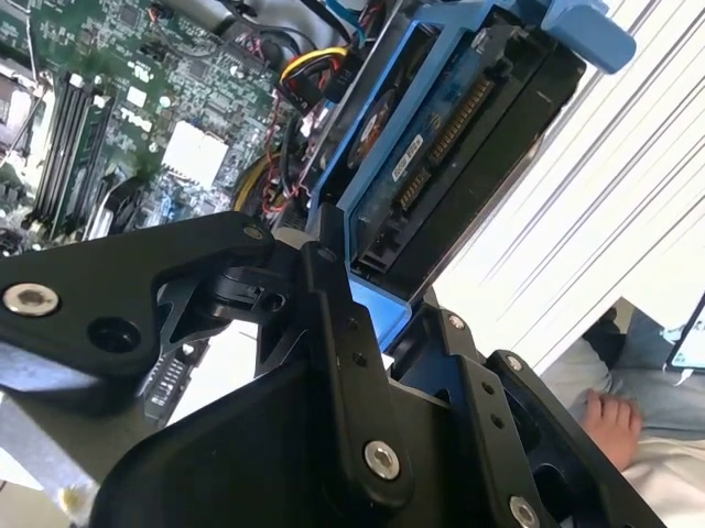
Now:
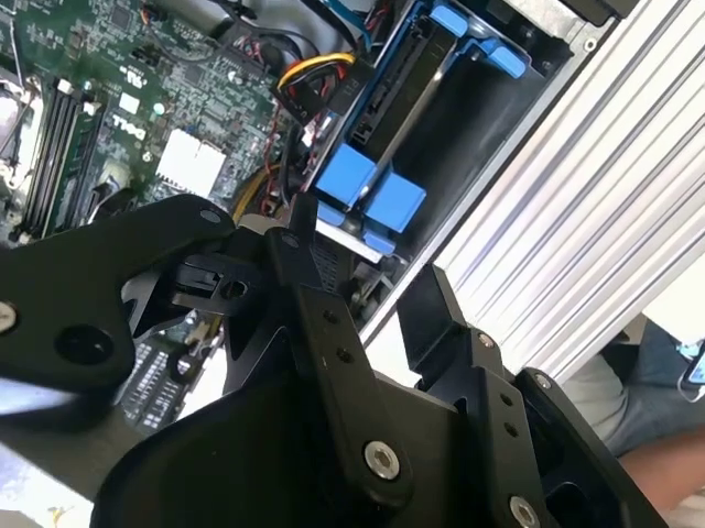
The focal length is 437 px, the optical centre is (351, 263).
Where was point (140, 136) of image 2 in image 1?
[146, 128]
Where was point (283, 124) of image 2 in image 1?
[283, 116]
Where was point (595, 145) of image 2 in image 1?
[576, 136]
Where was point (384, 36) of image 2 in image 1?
[376, 32]
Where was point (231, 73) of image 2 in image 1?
[233, 67]
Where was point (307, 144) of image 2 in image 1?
[306, 134]
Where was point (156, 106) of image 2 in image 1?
[162, 99]
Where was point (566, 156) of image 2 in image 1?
[550, 147]
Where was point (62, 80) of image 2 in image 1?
[73, 75]
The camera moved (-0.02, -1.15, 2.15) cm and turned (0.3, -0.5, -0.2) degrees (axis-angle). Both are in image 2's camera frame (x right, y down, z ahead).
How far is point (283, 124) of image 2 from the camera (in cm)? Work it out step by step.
Match in image 1: (283, 116)
Lens distortion: small
With the camera's turn undone = (283, 116) rotated by (-0.3, 0.5, 0.2) degrees = (288, 119)
Disparity in x = 288 - 283 = 5 px, too small to triangulate
Depth ≈ 34.0 cm
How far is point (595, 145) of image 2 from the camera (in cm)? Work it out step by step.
Match in image 1: (576, 136)
Lens distortion: small
With the camera's turn undone = (576, 136) rotated by (-0.3, 0.5, 0.2) degrees = (581, 139)
Disparity in x = 581 - 595 = -14 px
Pixels from centre = 581 - 351 = 230 px
Depth = (focal length * move right - pixels from centre * move ahead) / disparity = (437 * (-0.02) - 230 * 2.15) / (-14) = (-8.74 - 494.5) / (-14) = -503.24 / (-14) = 35.9 cm
